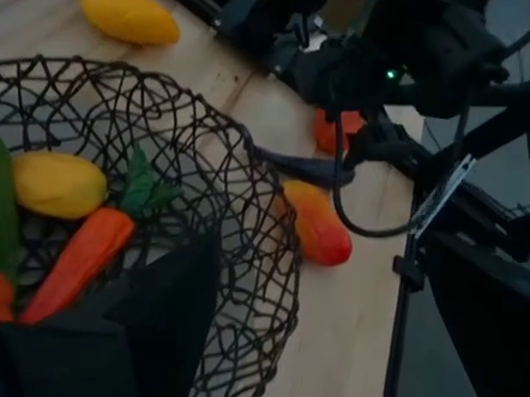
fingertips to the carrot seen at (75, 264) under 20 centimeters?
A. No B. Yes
A.
